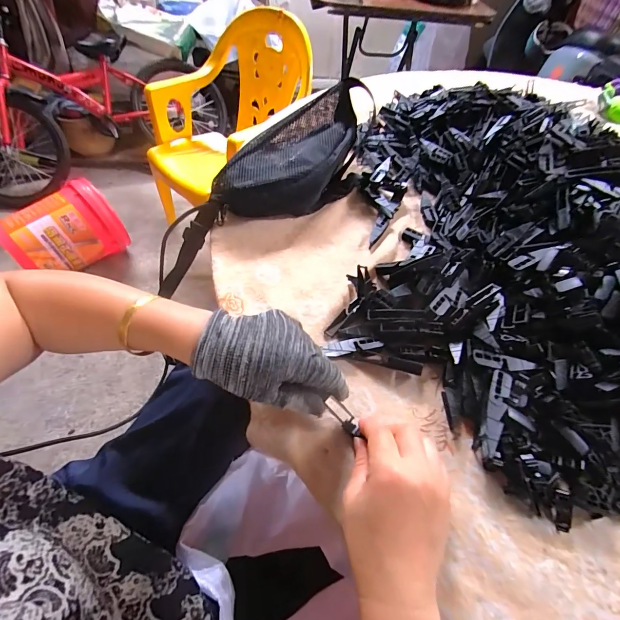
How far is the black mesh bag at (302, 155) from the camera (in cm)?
48.7
